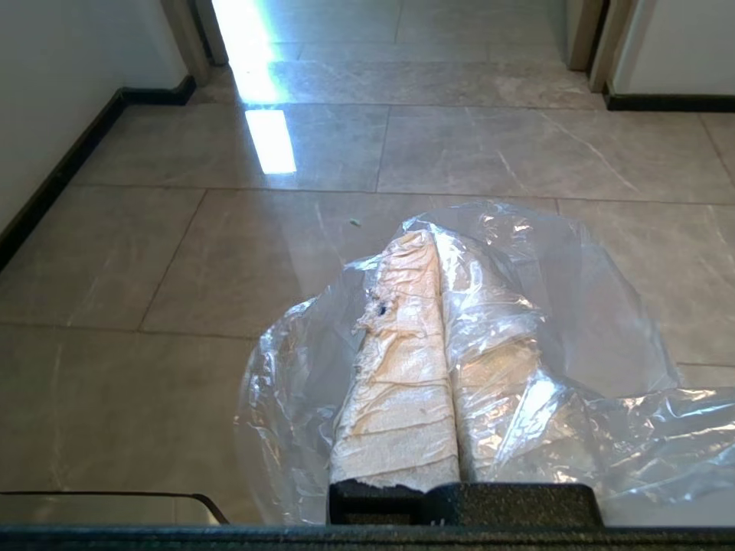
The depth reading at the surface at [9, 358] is 93.1 centimeters.
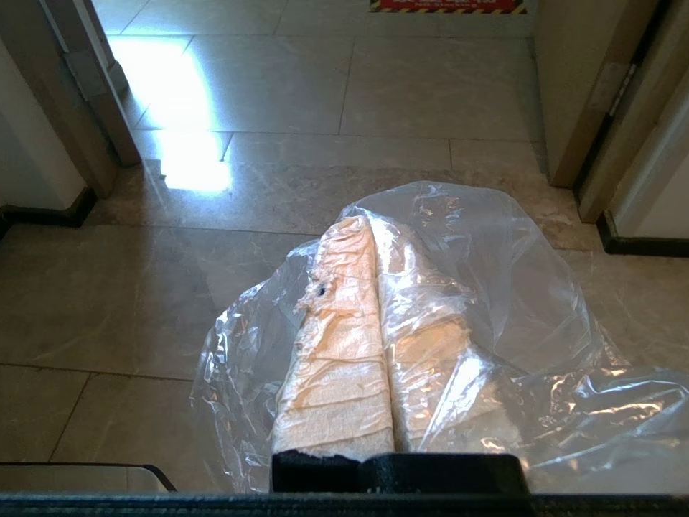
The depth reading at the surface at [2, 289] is 95.2 centimeters.
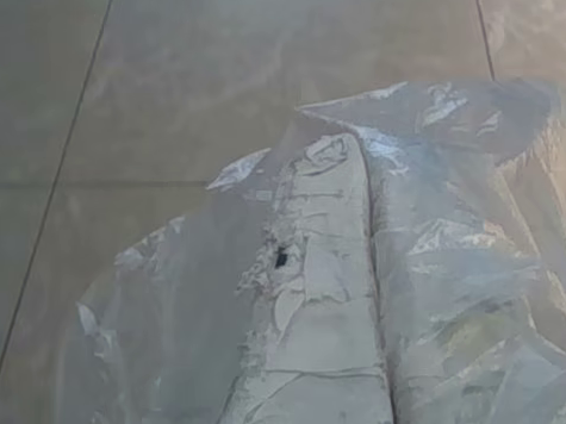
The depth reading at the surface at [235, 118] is 110.3 centimeters.
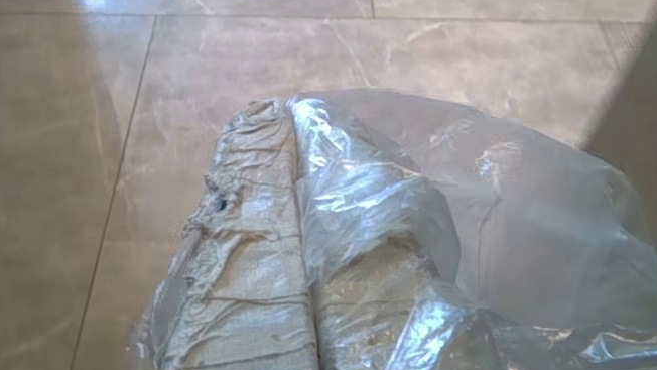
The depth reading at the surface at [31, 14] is 117.8 centimeters.
